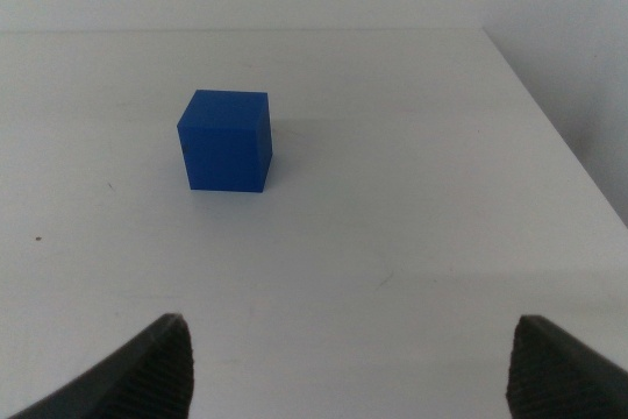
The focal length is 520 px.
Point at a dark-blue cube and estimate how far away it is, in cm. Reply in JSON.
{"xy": [223, 123], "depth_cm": 33.9}
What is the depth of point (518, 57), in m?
0.636
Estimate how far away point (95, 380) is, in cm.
8.5
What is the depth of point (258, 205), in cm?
35.8
